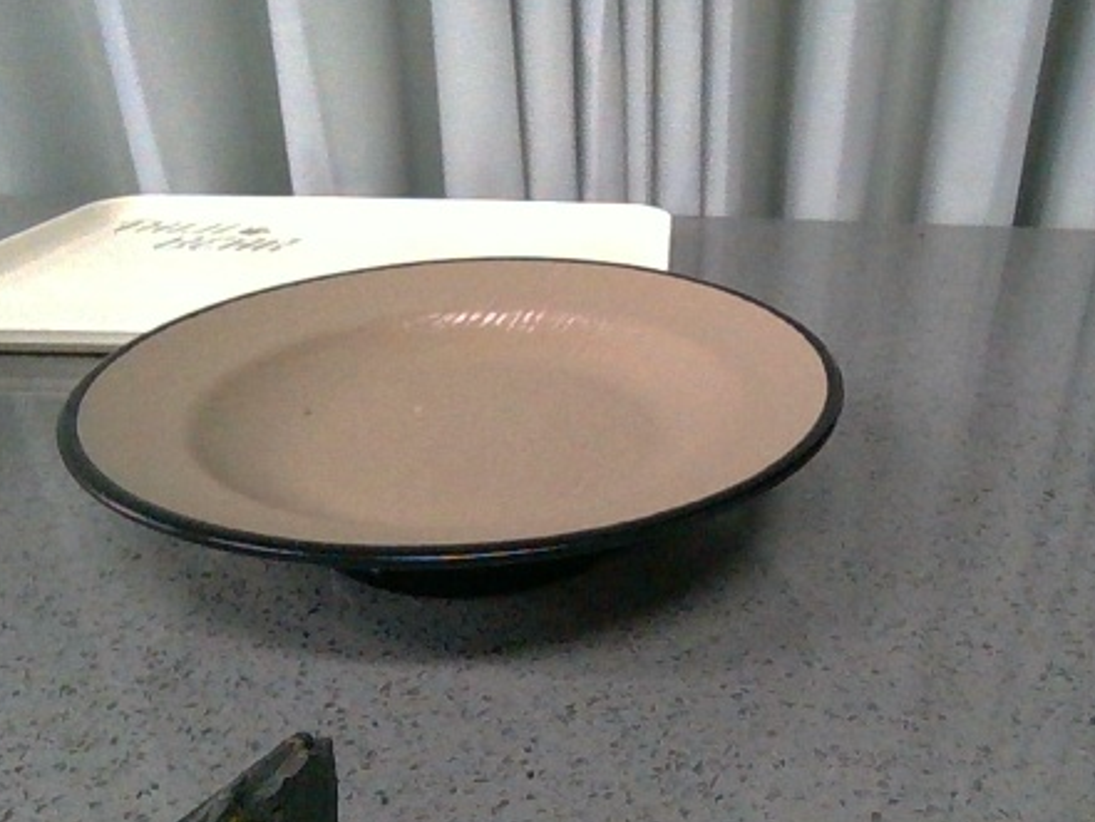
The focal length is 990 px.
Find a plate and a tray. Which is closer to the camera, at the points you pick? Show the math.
Plate: pixel (428, 425), depth ≈ 34.1 cm
Tray: pixel (98, 276), depth ≈ 54.5 cm
Compare the depths: 34.1 < 54.5
Closer: plate
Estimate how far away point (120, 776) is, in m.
0.22
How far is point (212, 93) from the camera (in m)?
0.70
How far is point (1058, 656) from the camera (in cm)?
26.0
